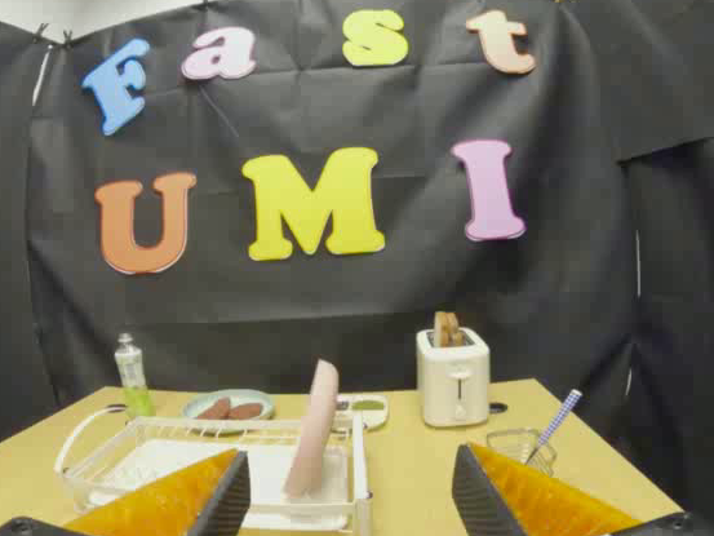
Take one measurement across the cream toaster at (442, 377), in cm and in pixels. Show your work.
Real span ≈ 12.8 cm
Opposite edges: (417, 379), (488, 375)
Apparent span = √((488 - 417)² + (379 - 375)²) = 71 px
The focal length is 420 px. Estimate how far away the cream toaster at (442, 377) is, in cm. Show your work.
Distance = focal length × real span / apparent span = 420 × 12.8 / 71 = 75.7 cm
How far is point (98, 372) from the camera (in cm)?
102.7
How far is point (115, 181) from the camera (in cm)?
99.0
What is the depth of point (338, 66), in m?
0.971
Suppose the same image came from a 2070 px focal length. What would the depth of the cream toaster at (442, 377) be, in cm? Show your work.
Distance = focal length × real span / apparent span = 2070 × 12.8 / 71 = 373.2 cm
